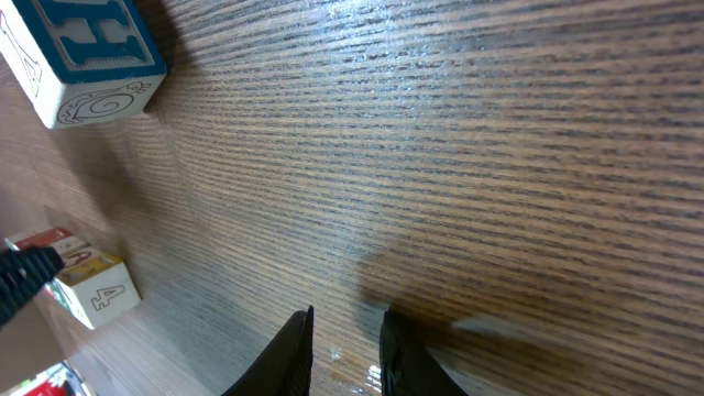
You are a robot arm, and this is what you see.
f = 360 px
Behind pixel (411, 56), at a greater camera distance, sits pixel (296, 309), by 5.5 centimetres.
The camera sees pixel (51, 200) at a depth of 25.3 centimetres.
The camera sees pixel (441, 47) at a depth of 6.2 centimetres.
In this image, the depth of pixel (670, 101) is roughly 4.7 centimetres.
